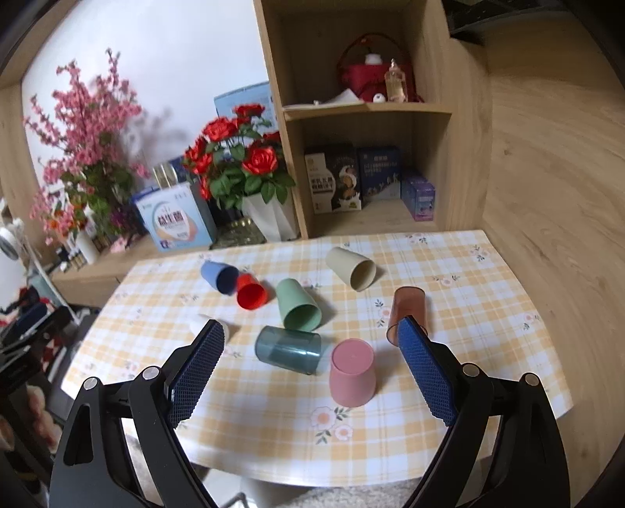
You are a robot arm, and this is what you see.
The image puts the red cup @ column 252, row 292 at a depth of 0.51 meters.
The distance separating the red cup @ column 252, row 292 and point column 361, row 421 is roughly 0.34 meters.
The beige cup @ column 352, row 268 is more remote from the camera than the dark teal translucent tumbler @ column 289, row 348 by 0.12 meters.
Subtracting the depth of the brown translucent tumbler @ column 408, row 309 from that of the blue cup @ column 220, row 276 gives 0.18 meters.
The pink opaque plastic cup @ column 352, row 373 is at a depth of 0.26 meters.
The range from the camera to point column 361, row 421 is 0.29 meters.
